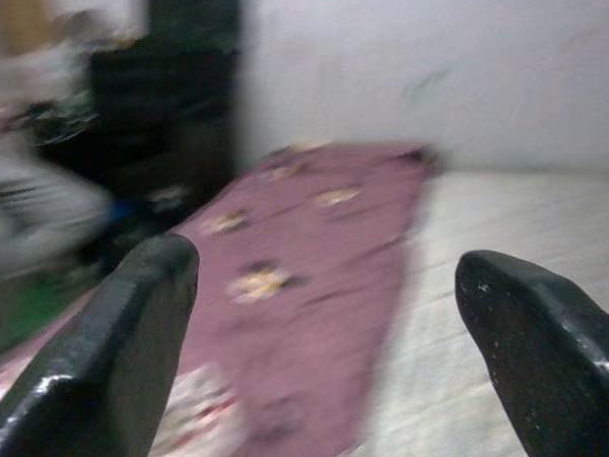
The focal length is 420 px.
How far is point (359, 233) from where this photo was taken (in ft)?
3.120

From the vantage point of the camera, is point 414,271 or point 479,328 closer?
point 479,328

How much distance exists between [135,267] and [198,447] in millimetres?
432

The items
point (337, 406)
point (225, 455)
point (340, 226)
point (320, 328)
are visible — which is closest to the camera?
point (225, 455)

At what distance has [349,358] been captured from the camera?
1.892 feet

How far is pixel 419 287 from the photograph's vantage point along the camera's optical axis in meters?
0.783

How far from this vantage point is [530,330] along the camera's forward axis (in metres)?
0.072

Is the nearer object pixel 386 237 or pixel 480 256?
pixel 480 256

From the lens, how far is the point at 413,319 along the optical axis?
701 mm

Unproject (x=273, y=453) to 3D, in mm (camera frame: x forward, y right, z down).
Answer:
(439, -33, 241)

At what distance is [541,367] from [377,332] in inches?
23.31

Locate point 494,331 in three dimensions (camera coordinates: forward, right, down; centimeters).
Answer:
(8.5, 3.9, 2.1)

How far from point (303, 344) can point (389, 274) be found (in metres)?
0.254

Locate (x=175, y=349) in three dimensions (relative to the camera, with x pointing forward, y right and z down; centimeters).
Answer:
(9.0, -2.8, 2.7)

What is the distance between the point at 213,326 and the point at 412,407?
1.112 feet

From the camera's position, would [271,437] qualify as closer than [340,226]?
Yes

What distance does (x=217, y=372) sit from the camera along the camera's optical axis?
58.5 centimetres

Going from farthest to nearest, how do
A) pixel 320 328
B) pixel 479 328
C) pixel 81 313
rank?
pixel 320 328, pixel 479 328, pixel 81 313

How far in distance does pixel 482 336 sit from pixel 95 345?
3.03 inches

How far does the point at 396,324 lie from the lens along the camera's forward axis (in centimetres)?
68.7

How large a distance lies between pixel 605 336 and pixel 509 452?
0.506m

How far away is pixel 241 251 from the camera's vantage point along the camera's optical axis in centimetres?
92.9

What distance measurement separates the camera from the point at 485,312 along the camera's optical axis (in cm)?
8.9
